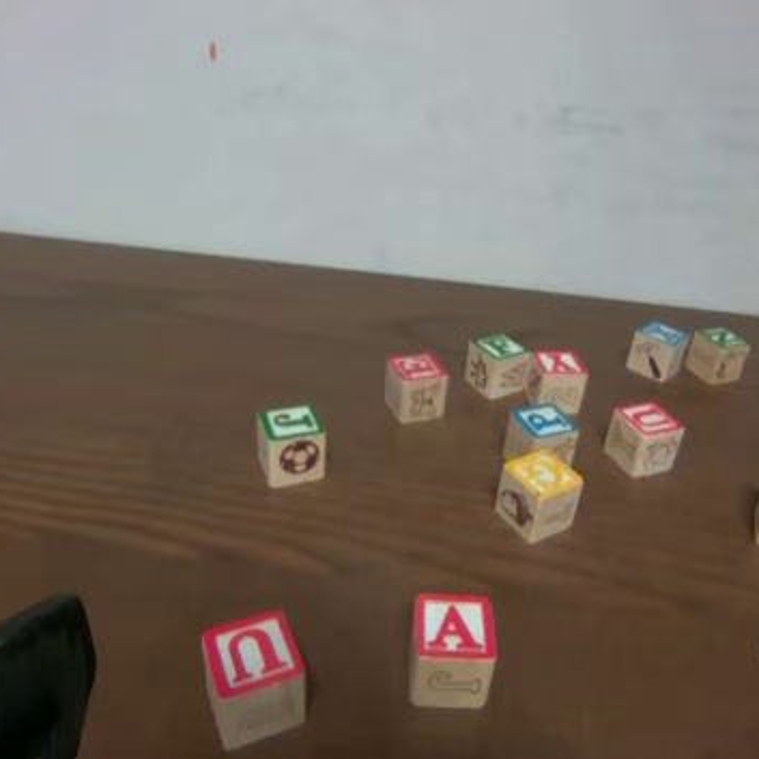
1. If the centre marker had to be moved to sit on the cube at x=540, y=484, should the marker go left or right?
right
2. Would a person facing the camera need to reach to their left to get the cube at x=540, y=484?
yes
